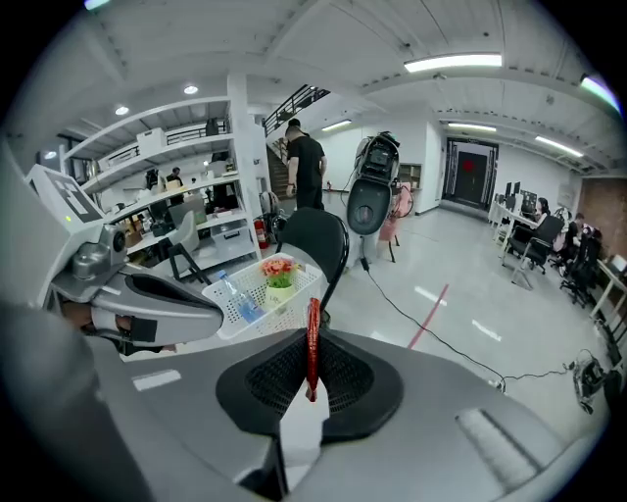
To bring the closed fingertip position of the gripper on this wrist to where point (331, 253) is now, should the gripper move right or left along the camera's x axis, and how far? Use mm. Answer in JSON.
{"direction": "right", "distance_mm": 64}

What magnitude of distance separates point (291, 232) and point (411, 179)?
382.6 centimetres

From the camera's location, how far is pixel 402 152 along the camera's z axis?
2896 mm

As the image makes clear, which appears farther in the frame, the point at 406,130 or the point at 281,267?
the point at 406,130

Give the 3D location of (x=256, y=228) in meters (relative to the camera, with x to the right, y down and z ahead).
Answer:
(-0.773, -0.363, 1.903)

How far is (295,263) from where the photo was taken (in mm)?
572

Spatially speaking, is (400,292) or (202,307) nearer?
(202,307)

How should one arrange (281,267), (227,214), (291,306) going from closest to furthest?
(291,306) → (281,267) → (227,214)

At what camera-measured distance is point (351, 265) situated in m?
1.55

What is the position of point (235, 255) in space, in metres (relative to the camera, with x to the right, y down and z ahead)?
(-0.906, -0.006, 1.606)

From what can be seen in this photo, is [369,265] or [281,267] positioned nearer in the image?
[281,267]

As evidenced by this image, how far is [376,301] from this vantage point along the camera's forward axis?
1131 mm

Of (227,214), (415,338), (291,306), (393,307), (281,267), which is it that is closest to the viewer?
(291,306)

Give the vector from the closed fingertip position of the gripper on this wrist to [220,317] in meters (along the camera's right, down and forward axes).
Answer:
(-0.075, 0.001, 0.007)

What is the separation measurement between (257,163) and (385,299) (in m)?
3.91

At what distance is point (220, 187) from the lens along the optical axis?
186.9 cm

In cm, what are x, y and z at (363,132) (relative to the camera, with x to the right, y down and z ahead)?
(145.7, -356.3, 344.0)

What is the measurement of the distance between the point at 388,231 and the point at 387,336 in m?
1.07

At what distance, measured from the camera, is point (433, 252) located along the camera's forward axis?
5.606 feet

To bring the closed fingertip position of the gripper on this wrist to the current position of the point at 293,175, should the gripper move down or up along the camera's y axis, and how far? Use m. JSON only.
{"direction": "up", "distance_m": 0.940}

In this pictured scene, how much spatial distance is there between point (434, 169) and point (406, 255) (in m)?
3.45

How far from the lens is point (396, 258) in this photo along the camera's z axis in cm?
165.6

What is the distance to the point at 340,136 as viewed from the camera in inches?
161.30

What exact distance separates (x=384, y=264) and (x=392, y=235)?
32.9 centimetres

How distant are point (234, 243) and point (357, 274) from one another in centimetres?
136.0

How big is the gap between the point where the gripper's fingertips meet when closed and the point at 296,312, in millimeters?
354

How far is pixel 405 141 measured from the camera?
8.927 feet
